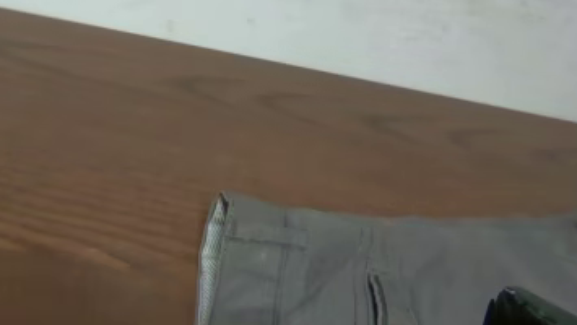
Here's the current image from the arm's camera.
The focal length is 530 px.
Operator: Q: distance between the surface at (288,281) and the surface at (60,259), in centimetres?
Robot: About 13.8 centimetres.
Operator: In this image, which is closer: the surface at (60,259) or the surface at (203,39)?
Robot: The surface at (60,259).
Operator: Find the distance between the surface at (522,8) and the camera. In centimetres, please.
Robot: About 59.1 centimetres.
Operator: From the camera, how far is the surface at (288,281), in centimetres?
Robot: About 33.5 centimetres.
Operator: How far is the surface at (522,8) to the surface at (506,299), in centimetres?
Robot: About 57.4 centimetres.
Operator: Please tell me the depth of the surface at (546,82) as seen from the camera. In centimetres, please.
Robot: About 64.4 centimetres.
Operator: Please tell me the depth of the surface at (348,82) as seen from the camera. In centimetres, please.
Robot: About 61.1 centimetres.
